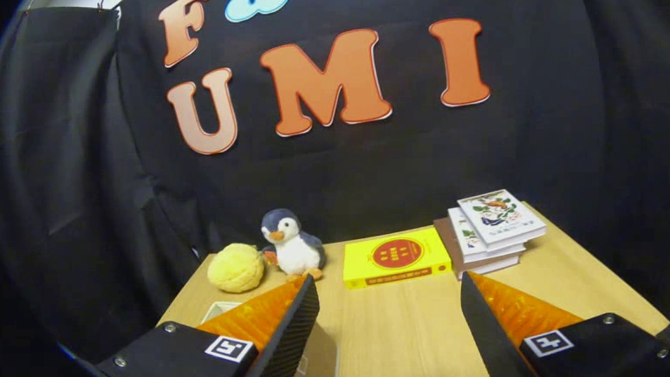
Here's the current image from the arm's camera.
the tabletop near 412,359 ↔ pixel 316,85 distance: 32.4 inches
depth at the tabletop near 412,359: 16.1 inches
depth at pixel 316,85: 31.4 inches
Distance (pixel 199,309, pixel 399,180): 30.0 inches
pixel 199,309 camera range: 27.0 inches
